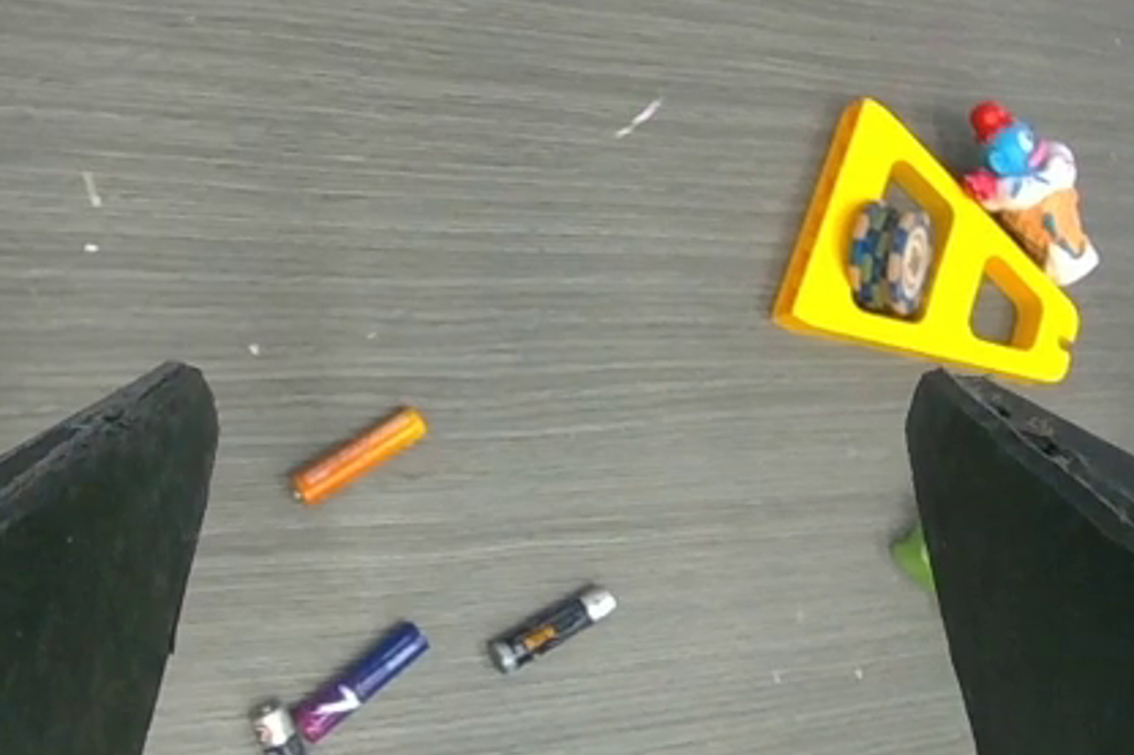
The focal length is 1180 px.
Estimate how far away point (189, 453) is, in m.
0.136
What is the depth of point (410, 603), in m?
0.363
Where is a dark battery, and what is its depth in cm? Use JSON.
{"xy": [552, 625], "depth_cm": 37.2}
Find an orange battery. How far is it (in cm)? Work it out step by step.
Location: (355, 453)
Edges: (292, 494), (423, 416)
Size in the image = sqrt((423 - 292)^2 + (494 - 416)^2) = 152 px
Real size ≈ 4.5 cm
Depth = focal length * real size / size in the image = 1180 * 4.5 / 152 = 34.9 cm
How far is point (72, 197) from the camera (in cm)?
34.8
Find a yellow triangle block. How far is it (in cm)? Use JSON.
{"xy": [920, 257], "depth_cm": 44.7}
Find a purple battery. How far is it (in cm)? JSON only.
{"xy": [358, 677], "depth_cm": 34.5}
